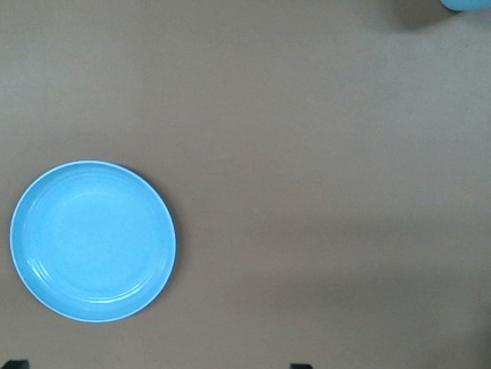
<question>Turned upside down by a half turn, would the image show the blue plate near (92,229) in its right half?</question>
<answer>yes</answer>
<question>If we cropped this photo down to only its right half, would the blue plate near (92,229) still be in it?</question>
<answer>no</answer>
